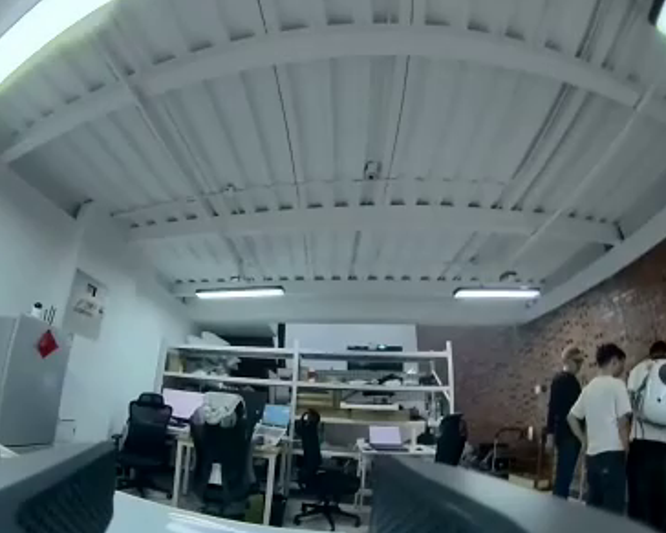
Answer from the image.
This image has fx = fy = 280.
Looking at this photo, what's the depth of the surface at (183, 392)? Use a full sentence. The surface at (183, 392) lies at roughly 303.2 centimetres from the camera.
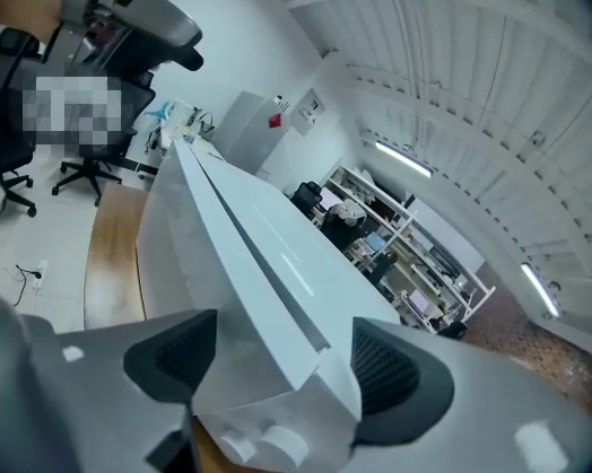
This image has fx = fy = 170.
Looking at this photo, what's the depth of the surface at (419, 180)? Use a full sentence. The surface at (419, 180) lies at roughly 332.6 centimetres from the camera.
